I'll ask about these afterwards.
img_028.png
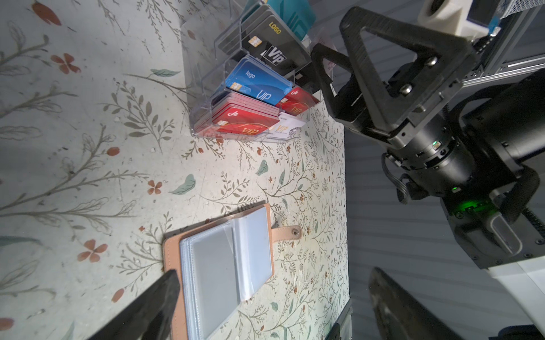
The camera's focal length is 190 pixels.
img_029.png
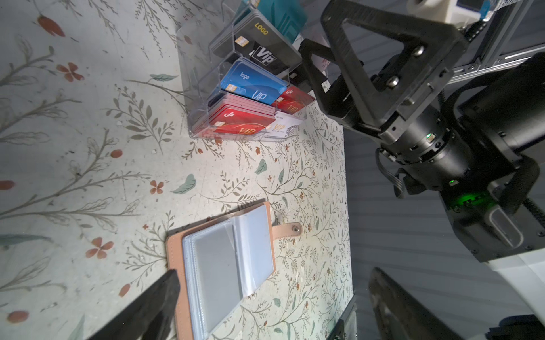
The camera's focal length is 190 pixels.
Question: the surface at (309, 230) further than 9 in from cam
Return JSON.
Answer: {"estimate": true}

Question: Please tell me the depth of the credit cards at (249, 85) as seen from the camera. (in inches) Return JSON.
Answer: {"estimate_in": 7.6}

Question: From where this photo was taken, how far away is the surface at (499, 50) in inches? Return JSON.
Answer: {"estimate_in": 21.7}

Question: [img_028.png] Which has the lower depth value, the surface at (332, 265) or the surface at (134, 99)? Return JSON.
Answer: {"estimate": "surface at (134, 99)"}

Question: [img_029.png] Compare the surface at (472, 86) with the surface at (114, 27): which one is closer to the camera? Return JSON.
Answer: {"estimate": "surface at (114, 27)"}

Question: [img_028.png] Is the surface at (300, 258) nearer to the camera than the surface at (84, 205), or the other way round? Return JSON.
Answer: {"estimate": "surface at (84, 205)"}

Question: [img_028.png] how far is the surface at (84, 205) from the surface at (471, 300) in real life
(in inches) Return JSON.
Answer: {"estimate_in": 36.4}

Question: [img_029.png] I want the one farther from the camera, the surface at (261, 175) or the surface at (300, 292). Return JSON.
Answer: {"estimate": "surface at (300, 292)"}

